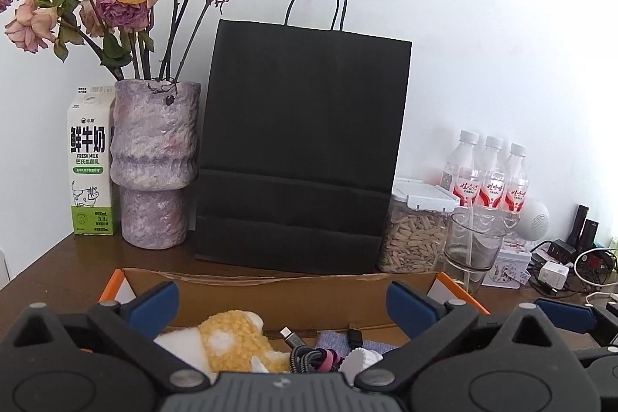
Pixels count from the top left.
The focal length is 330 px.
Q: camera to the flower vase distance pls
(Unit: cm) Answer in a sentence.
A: Along the camera's viewing axis, the flower vase is 39.3 cm out.
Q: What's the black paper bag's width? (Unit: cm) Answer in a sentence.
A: The span of the black paper bag from edge to edge is 25.1 cm.
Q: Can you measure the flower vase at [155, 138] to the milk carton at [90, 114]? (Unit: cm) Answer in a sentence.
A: The real-world distance between the flower vase at [155, 138] and the milk carton at [90, 114] is approximately 13.0 cm.
